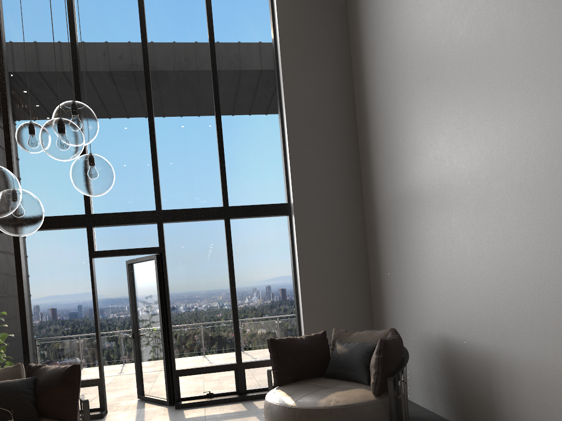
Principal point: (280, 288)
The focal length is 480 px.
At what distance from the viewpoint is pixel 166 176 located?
6241 millimetres

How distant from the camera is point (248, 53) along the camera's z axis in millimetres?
6435

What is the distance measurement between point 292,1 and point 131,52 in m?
2.19

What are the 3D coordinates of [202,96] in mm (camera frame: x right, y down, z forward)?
(-1030, -2530, 6327)

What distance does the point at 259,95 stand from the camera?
6454 mm

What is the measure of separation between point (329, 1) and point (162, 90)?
2.50 metres

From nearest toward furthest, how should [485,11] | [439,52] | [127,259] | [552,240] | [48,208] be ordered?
1. [552,240]
2. [485,11]
3. [439,52]
4. [48,208]
5. [127,259]

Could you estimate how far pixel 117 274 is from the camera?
75.4 feet

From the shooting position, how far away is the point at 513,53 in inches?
129

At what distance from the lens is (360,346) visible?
4.76 meters

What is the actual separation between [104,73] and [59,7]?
96 cm

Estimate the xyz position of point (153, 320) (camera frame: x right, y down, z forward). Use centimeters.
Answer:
(-171, 43, 642)

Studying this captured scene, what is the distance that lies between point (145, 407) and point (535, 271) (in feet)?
16.0

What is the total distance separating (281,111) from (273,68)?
63cm

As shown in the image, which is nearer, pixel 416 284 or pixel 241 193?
pixel 416 284

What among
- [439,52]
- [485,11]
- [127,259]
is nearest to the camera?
[485,11]

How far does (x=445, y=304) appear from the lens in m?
4.49

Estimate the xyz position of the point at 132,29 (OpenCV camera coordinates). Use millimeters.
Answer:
(-1912, -3337, 6187)

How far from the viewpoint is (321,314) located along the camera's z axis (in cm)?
629

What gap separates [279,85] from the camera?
6.39m

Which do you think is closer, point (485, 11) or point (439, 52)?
point (485, 11)

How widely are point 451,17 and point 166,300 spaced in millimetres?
4385

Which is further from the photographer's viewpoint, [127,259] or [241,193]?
[127,259]
